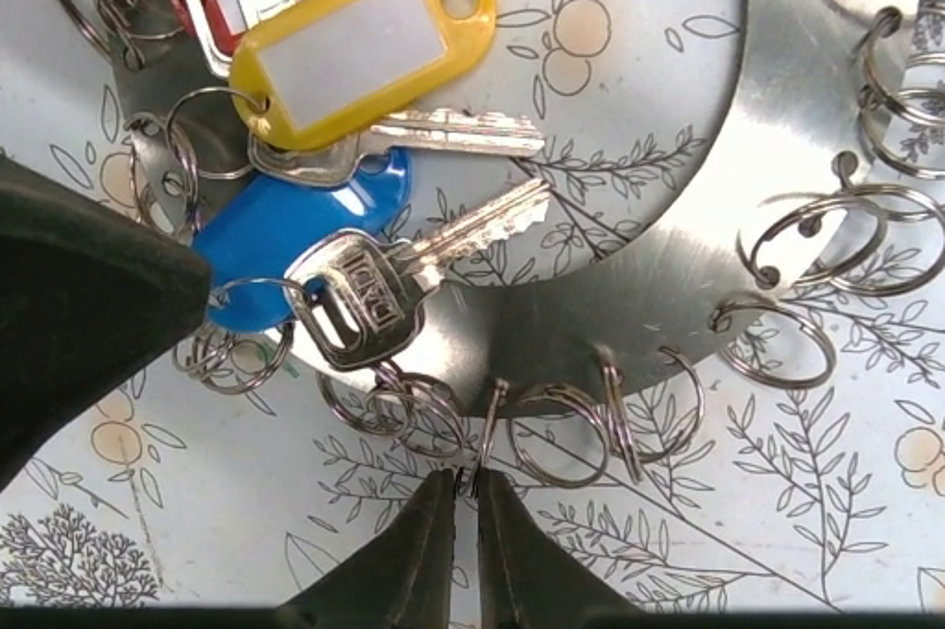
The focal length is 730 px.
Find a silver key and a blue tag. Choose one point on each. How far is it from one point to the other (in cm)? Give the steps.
Silver key: pixel (443, 128), depth ≈ 13.5 cm
Blue tag: pixel (275, 220), depth ≈ 13.2 cm
Offset across the image ≈ 3.5 cm
Depth offset = 13.5 - 13.2 = 0.3 cm
Straight-line distance = √(offset across the image² + depth offset²) = √(3.5² + 0.3²) = 3.5 cm
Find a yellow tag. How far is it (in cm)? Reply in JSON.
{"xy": [346, 58], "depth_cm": 12.4}
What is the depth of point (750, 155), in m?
0.131
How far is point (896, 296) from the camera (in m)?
0.135
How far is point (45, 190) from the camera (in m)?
0.063
